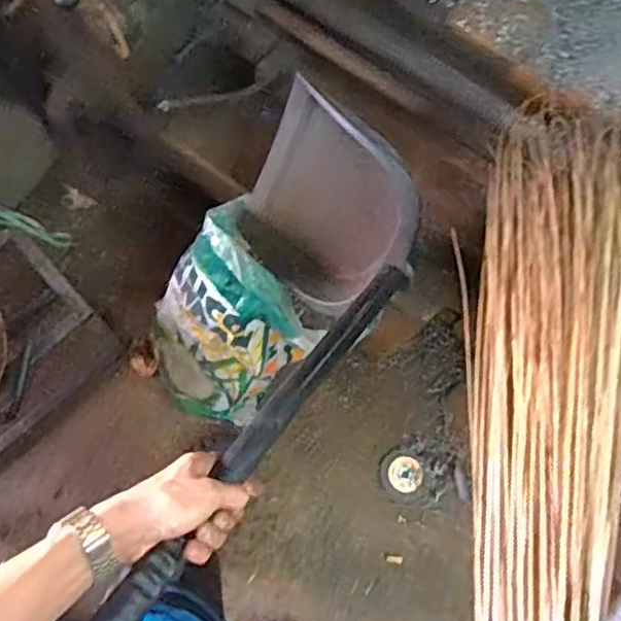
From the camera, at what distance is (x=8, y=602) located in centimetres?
43.2

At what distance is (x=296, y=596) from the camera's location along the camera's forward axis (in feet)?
4.341

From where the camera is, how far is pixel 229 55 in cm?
95.2

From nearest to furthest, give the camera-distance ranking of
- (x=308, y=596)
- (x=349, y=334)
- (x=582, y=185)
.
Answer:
(x=582, y=185)
(x=349, y=334)
(x=308, y=596)

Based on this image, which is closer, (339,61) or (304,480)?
(339,61)

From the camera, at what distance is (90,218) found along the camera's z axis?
1487 mm

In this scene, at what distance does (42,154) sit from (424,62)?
2.629 feet

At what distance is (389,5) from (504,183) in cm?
48.3

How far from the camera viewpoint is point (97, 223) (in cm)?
149.9

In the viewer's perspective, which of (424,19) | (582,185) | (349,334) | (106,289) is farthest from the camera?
(106,289)

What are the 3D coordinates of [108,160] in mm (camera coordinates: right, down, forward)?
(-454, -339, 1444)

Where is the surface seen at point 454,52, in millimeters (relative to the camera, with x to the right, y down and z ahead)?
(194, -351, 891)

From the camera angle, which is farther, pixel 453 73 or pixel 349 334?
pixel 453 73

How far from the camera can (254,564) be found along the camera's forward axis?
1.326m

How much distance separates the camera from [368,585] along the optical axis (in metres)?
1.334

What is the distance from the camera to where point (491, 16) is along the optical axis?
848 mm

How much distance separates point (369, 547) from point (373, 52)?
3.057 feet

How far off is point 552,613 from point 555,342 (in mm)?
163

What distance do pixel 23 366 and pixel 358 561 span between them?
0.740 metres

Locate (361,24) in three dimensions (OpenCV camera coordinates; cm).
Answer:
(7.2, -40.4, 91.4)

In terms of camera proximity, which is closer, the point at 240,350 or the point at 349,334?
the point at 349,334

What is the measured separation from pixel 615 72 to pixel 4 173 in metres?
1.035

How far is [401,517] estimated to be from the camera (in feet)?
4.497
